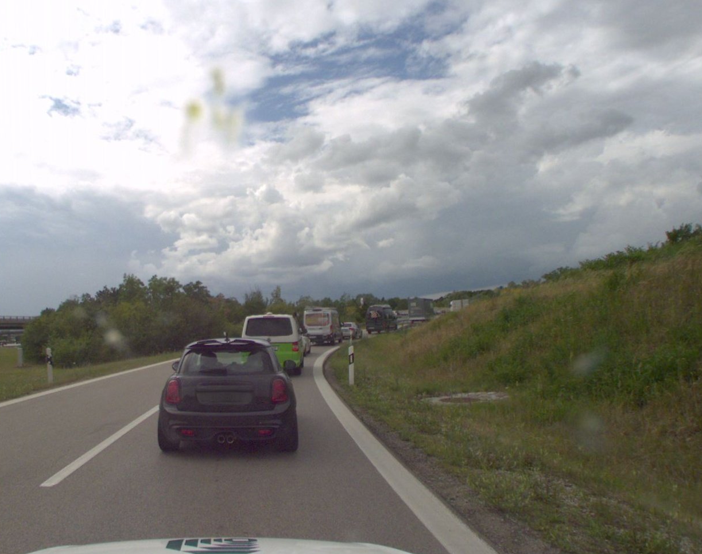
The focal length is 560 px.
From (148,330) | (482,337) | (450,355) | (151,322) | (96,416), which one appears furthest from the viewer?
(151,322)

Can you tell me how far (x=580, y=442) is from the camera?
8704mm

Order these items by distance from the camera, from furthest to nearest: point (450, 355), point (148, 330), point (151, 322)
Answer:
1. point (151, 322)
2. point (148, 330)
3. point (450, 355)

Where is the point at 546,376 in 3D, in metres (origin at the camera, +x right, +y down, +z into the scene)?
(3.44, 1.89, 11.66)

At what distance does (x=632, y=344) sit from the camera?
40.0ft

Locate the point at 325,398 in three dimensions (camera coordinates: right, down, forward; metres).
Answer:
(-0.63, 2.54, 11.90)

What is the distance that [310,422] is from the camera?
8.87 meters

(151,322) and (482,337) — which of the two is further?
(151,322)

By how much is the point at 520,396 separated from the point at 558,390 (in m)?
0.63

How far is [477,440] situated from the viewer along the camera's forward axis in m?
7.65

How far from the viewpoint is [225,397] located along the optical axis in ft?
21.0

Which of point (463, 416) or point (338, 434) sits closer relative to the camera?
point (338, 434)

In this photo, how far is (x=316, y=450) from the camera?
6.78 meters

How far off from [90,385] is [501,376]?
1054cm

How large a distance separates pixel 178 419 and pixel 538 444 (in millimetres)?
4975

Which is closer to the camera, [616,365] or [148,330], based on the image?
[616,365]

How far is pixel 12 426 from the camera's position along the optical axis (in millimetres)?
7824

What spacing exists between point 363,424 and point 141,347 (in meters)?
32.7

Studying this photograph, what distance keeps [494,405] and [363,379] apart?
580 centimetres

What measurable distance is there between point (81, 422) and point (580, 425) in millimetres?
7754

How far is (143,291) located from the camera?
172 feet

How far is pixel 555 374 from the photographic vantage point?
38.9 feet

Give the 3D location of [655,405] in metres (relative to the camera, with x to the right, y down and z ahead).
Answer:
(4.22, 1.90, 9.48)
